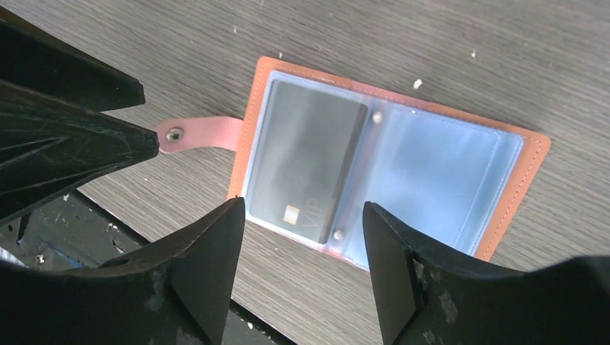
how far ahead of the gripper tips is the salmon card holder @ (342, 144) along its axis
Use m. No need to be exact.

0.05 m

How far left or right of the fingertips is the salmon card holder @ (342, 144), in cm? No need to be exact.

right: 2 cm

